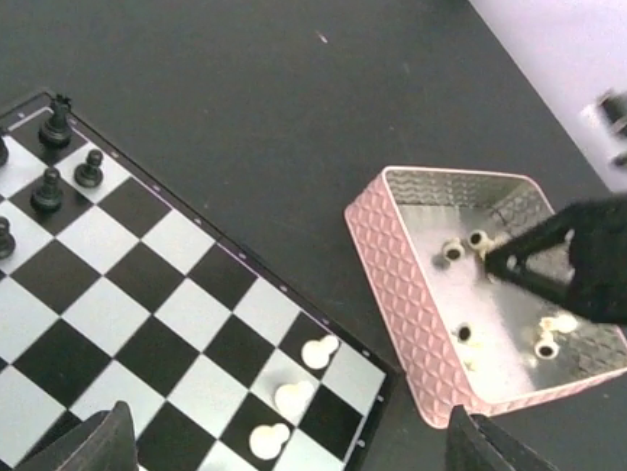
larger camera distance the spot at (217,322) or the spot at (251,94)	spot at (251,94)
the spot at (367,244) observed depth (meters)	0.40
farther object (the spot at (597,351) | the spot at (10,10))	spot at (597,351)
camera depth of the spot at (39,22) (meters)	0.38
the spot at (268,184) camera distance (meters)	0.40
